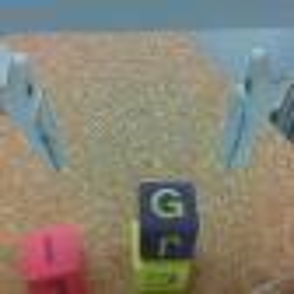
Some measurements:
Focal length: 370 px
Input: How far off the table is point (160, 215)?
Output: Measured up from the table, point (160, 215) is at 2.7 inches.
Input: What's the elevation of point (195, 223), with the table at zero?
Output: Relative to the table, the height of point (195, 223) is 2.8 inches.
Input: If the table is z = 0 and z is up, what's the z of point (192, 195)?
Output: Measured up from the table, point (192, 195) is at 2.8 inches.
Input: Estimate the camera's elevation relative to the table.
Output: The camera is 9.9 inches above the table.
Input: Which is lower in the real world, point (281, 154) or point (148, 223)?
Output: The one that's lower is point (281, 154).
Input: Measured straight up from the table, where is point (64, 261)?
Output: Relative to the table, the height of point (64, 261) is 1.4 inches.
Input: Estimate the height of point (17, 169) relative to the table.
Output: Point (17, 169) is 0.0 inches above the table.
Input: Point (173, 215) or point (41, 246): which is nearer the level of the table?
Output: Of point (173, 215) and point (41, 246), point (41, 246) is lower.
